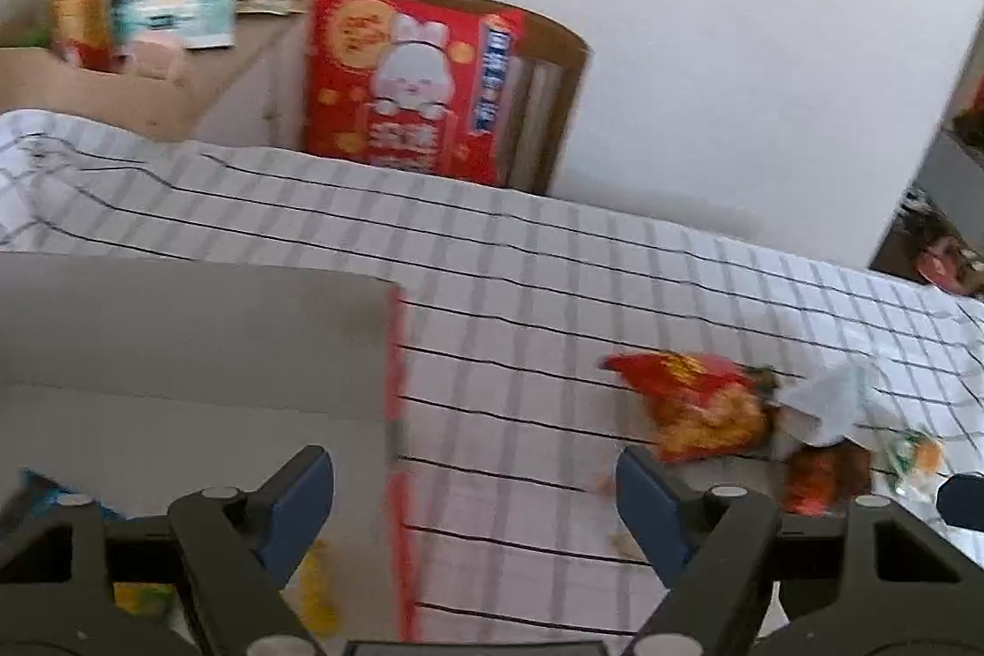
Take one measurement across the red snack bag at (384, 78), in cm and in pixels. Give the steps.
Actual span ≈ 32.3 cm
Endpoints: (310, 67), (501, 96)
Apparent span = √((501 − 310)² + (96 − 67)²) = 193 px
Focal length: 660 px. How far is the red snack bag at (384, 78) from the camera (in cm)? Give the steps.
Depth = focal length × actual span / apparent span = 660 × 32.3 / 193 = 110.5 cm
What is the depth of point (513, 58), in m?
1.085
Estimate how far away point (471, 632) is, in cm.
31.4
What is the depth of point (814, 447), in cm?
39.3
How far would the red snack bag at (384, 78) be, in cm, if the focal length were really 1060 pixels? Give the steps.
Depth = focal length × actual span / apparent span = 1060 × 32.3 / 193 = 177.4 cm
